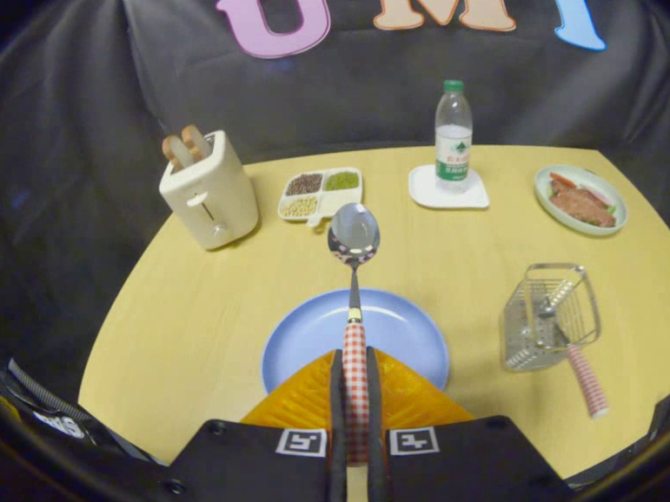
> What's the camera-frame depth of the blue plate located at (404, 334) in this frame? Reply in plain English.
12.2 inches.
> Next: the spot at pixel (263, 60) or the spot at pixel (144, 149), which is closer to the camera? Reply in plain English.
The spot at pixel (263, 60) is closer.
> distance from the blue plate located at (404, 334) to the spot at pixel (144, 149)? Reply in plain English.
They're about 37.5 inches apart.
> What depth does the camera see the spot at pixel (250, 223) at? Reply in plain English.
19.4 inches or so.
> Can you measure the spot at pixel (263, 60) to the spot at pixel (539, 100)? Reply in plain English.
~28.1 inches
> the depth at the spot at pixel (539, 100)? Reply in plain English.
Around 19.1 inches.
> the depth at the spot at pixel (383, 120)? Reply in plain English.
That's 25.6 inches.
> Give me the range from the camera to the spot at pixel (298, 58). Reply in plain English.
Maybe 21.0 inches.
